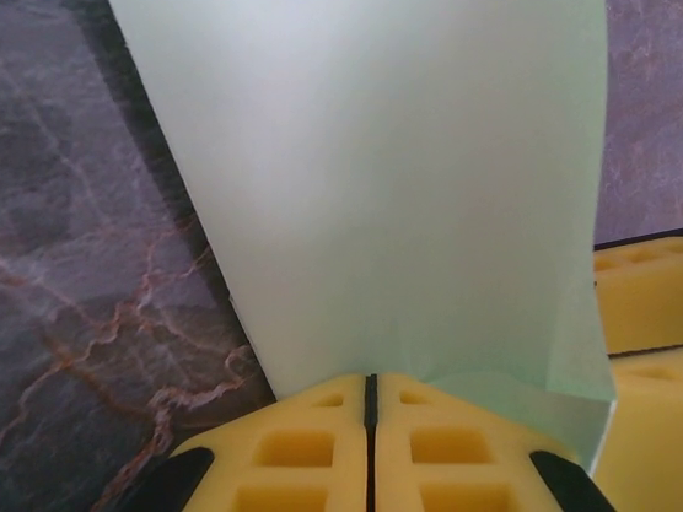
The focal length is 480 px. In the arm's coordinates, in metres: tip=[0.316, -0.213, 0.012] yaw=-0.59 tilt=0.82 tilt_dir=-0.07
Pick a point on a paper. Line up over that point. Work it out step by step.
Paper: at (376, 93)
Going straight down, the gripper lands at: (358, 391)
Offset right in the image ≈ 0.001 m
Offset up in the image ≈ 0.057 m
Image right, in the arm's axes = (cos(yaw), sin(yaw)) = (cos(-0.59), sin(-0.59)) = (0.831, -0.556)
Image up, in the arm's axes = (-sin(yaw), cos(yaw)) = (0.556, 0.831)
Move = offset right * image right + offset up * image up = 0.001 * (0.831, -0.556) + 0.057 * (0.556, 0.831) = (0.033, 0.047) m
New position = tip + move = (0.316, -0.213) + (0.033, 0.047) = (0.349, -0.166) m
Distance to move = sqrt(0.033^2 + 0.047^2) = 0.057 m
Lined up to begin with (within 0.02 m)? 0.057 >= 0.02, so no
